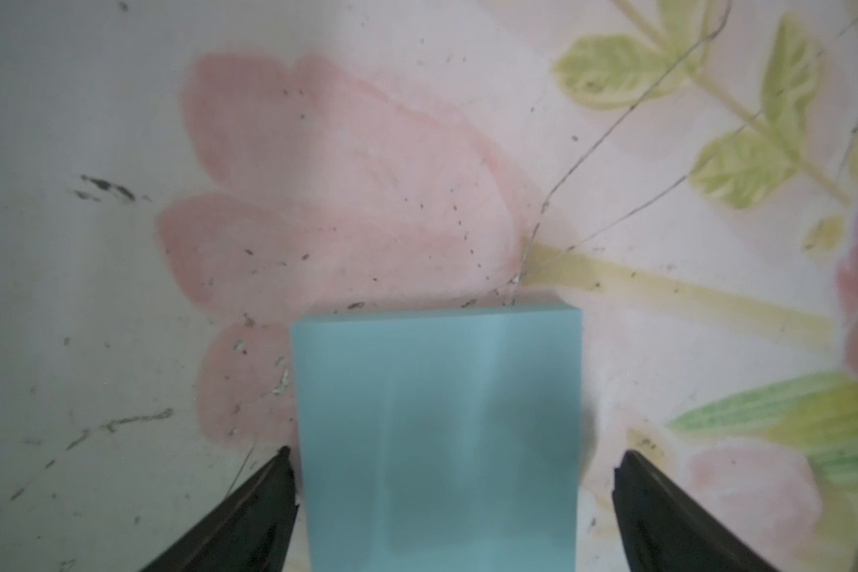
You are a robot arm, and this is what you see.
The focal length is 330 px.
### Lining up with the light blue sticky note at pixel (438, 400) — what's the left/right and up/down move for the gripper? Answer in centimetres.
Approximately 1 cm to the left and 2 cm up.

